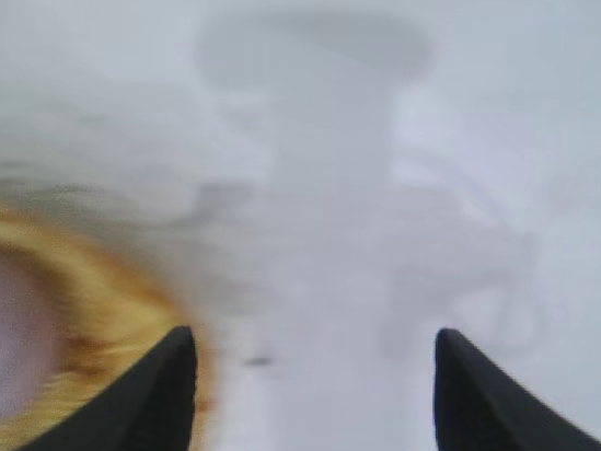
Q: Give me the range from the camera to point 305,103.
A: Looks like 237 millimetres.
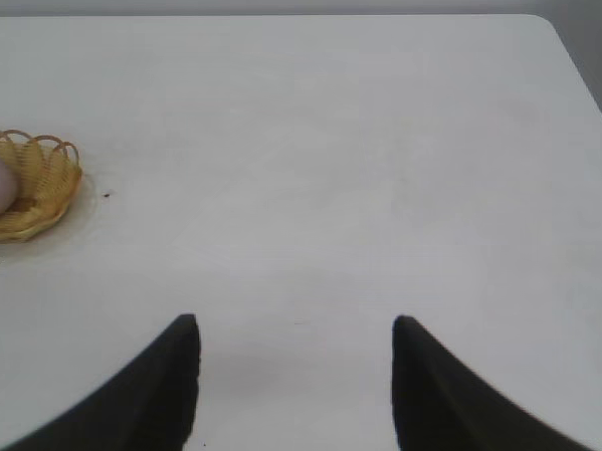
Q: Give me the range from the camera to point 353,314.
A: Looks like 366 millimetres.
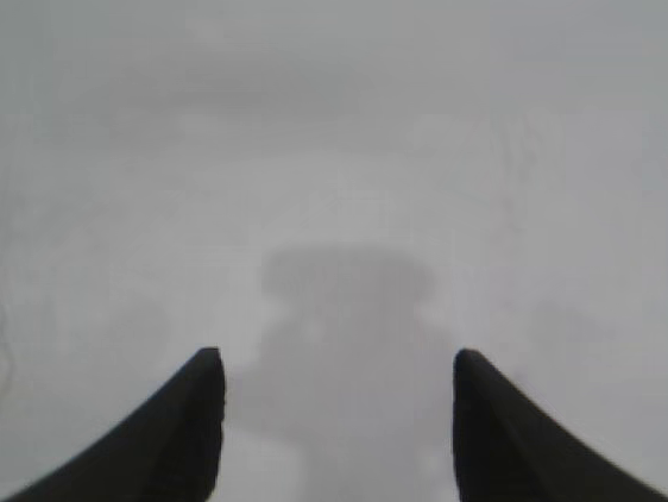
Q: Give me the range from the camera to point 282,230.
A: Looks like 304 millimetres.
